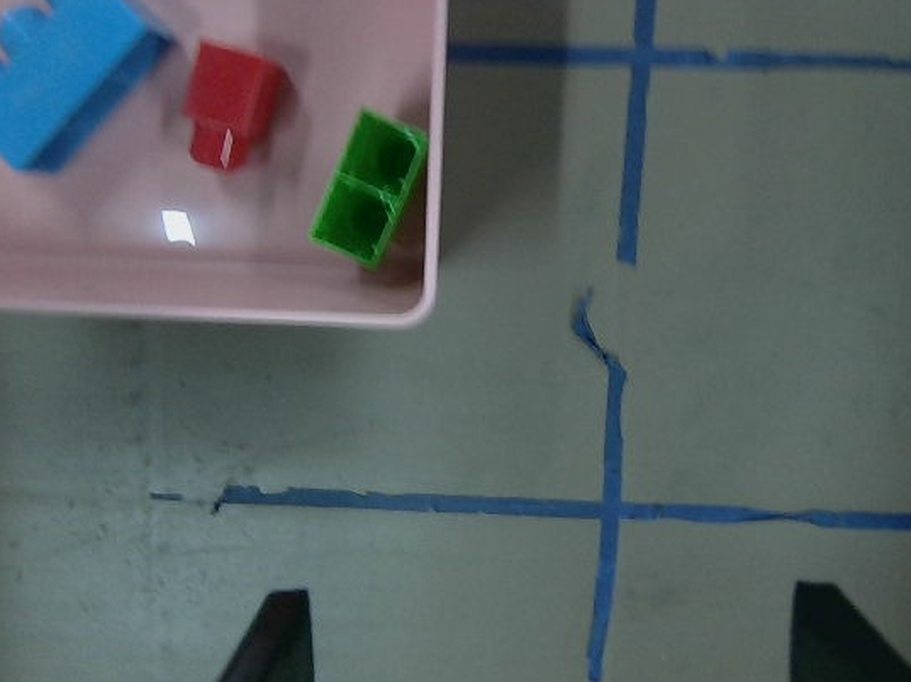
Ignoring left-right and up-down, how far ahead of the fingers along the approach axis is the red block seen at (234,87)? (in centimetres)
Still 21.3 centimeters.

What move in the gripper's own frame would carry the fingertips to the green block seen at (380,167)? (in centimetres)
Shift 6.2 centimeters left, 10.5 centimeters up and 21.6 centimeters forward.

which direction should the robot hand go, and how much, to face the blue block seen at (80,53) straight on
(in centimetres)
19.7 centimeters left and 15.6 centimeters up, roughly.

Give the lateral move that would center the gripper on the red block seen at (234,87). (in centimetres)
Should be 12.7 centimeters left.

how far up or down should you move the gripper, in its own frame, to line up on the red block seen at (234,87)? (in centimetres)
In gripper coordinates, the vertical correction needed to align with the red block seen at (234,87) is 14.1 centimeters up.

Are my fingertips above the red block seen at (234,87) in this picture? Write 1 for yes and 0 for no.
0.

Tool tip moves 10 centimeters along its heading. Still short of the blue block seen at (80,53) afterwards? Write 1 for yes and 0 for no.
1

